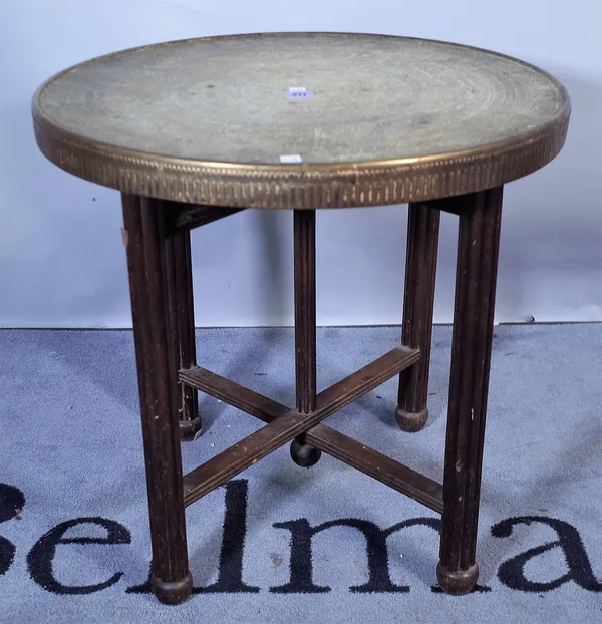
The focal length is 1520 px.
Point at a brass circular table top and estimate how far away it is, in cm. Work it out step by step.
Position in the image: (302, 121)
Endpoints: (37, 121), (567, 117)
Size in pixels = sqrt((567 - 37)**2 + (121 - 117)**2) = 530 px
Physical size ~ 56.4 cm
Distance = focal length * physical size / size in pixels = 1520 * 56.4 / 530 = 161.8 cm
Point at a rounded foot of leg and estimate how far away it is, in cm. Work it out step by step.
Position in the image: (458, 579)
Endpoints: (438, 579), (478, 577)
Size in pixels = sqrt((478 - 438)**2 + (579 - 577)**2) = 40 px
Physical size ~ 4.8 cm
Distance = focal length * physical size / size in pixels = 1520 * 4.8 / 40 = 182.4 cm
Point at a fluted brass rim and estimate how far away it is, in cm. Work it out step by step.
Position in the image: (301, 178)
Endpoints: (48, 158), (562, 145)
Size in pixels = sqrt((562 - 48)**2 + (158 - 145)**2) = 514 px
Physical size ~ 50.6 cm
Distance = focal length * physical size / size in pixels = 1520 * 50.6 / 514 = 149.6 cm
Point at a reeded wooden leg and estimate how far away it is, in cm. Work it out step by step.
Position in the image: (468, 388)
Endpoints: (456, 593), (483, 193)
Size in pixels = sqrt((483 - 456)**2 + (593 - 193)**2) = 401 px
Physical size ~ 45.7 cm
Distance = focal length * physical size / size in pixels = 1520 * 45.7 / 401 = 173.2 cm
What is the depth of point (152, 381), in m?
1.696
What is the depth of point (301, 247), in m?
1.926
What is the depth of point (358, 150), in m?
1.518
